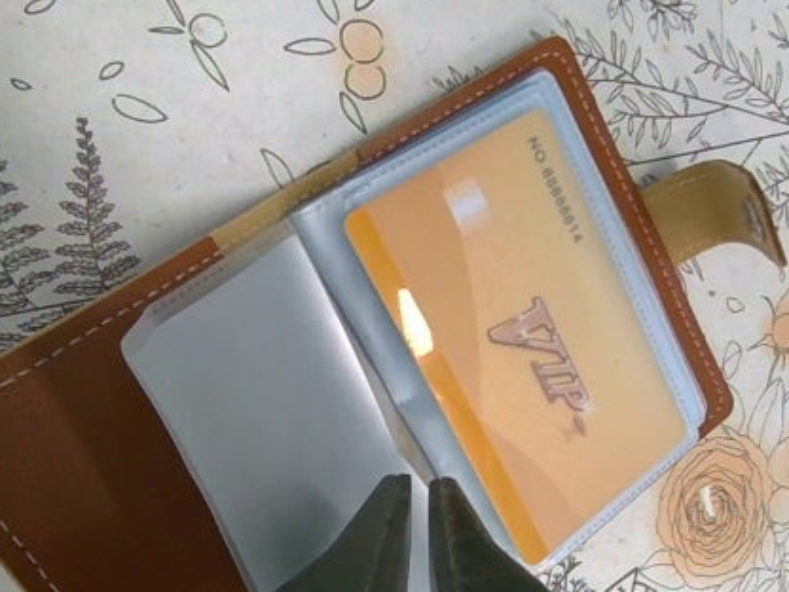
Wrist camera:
longest extent of the gold credit card ... 0.08m
camera-to-gold credit card distance ... 0.17m
real distance the gold credit card at <486, 259> to the card holder at <40, 439> ... 0.09m
